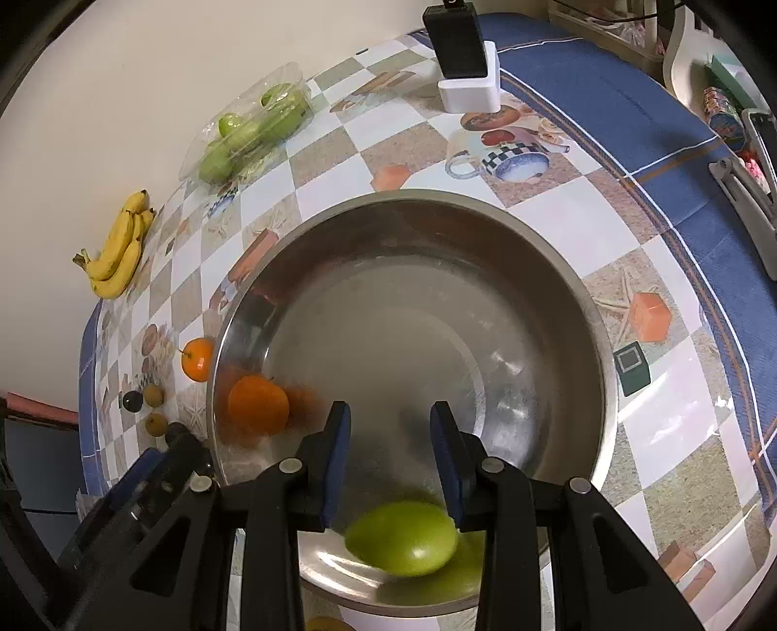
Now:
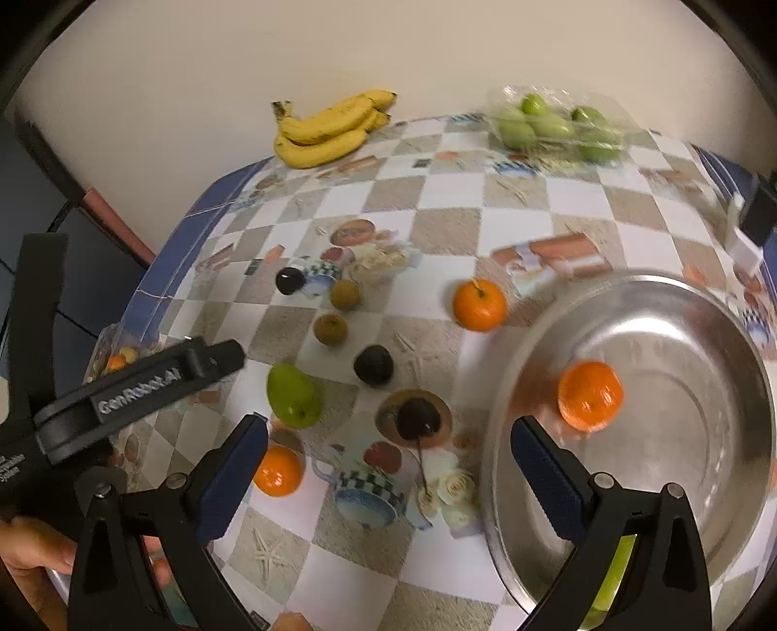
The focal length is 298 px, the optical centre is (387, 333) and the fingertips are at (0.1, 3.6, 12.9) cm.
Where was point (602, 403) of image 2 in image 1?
[252, 410]
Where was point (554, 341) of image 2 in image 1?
[231, 364]
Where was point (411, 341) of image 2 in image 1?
[191, 406]
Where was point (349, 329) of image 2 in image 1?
[167, 418]
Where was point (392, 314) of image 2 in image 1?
[178, 392]
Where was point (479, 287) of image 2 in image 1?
[186, 351]
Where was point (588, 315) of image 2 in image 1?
[252, 320]
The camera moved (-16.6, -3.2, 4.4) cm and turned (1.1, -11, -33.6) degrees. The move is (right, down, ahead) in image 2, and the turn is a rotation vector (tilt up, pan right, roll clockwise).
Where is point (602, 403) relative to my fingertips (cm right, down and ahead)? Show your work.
Same point in image 1: (252, 410)
Lens distortion: too large to triangulate
Estimated depth ≈ 12.5 cm
Right of the camera ≈ 11.4 cm
Down from the camera ≈ 3.7 cm
Offset = (right, down, depth) - fingertips = (11.4, 3.7, 12.5) - (0.1, 3.6, 12.9) = (11.3, 0.1, -0.4) cm
If I closed now, would that point be between the fingertips? no
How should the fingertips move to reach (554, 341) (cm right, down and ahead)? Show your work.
Same point in image 1: (231, 364)
Lens distortion: too large to triangulate
Estimated depth ≈ 16.0 cm
Right of the camera ≈ 10.1 cm
Down from the camera ≈ 0.5 cm
Offset = (right, down, depth) - fingertips = (10.1, 0.5, 16.0) - (0.1, 3.6, 12.9) = (10.0, -3.1, 3.1) cm
If I closed now, would that point be between the fingertips? no
